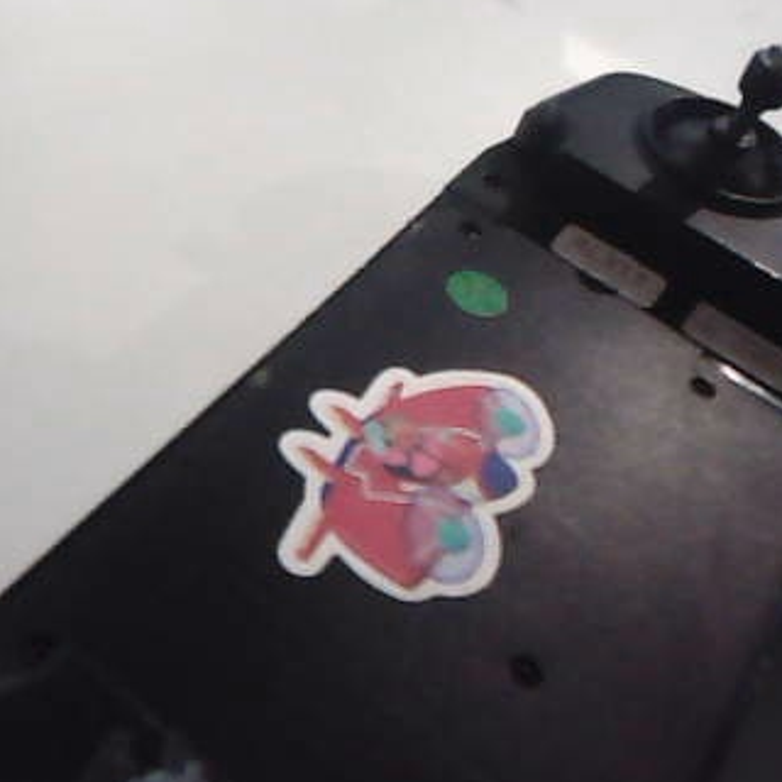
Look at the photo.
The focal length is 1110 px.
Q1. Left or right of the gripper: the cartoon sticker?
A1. Right.

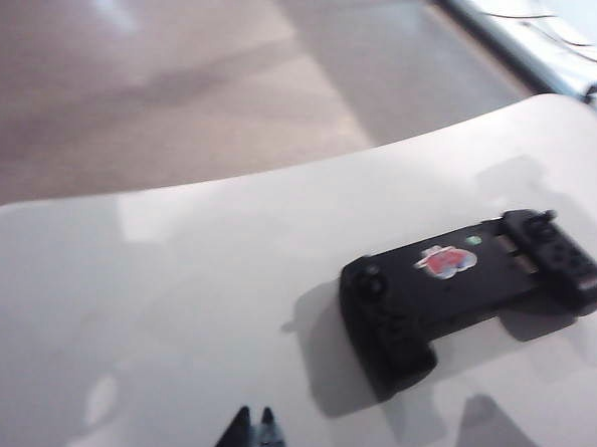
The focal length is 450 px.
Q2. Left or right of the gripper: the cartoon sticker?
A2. Right.

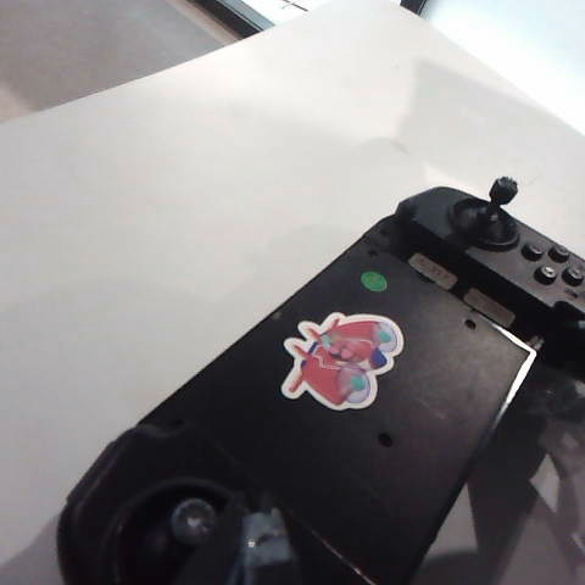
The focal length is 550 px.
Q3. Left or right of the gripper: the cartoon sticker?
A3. Right.

